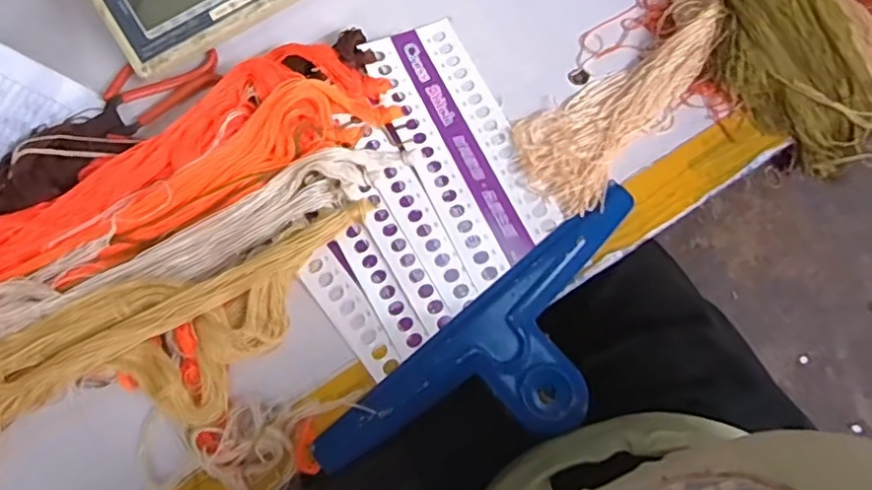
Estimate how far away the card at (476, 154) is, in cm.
48.6
